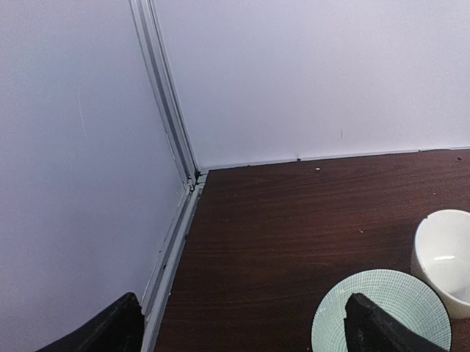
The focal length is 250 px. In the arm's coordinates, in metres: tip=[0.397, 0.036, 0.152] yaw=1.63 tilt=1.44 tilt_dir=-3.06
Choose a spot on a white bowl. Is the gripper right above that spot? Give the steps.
White bowl: pixel (441, 252)
Where the gripper would land: below the image
Gap right in the image ≈ 0.194 m
Gap up in the image ≈ 0.078 m
Image right, in the arm's axes = (cos(yaw), sin(yaw)) = (cos(1.63), sin(1.63)) = (-0.059, 0.998)
Image up, in the arm's axes = (-sin(yaw), cos(yaw)) = (-0.998, -0.059)
Move = gap right × image right + gap up × image up = 0.194 × (-0.059, 0.998) + 0.078 × (-0.998, -0.059) = (-0.089, 0.189) m
Target = tip + move = (0.397, 0.036) + (-0.089, 0.189) = (0.308, 0.225) m
Length of the move = √((-0.089)² + 0.189²) = 0.209 m
Lined up (within 0.02 m)? 0.209 ≥ 0.02, so no
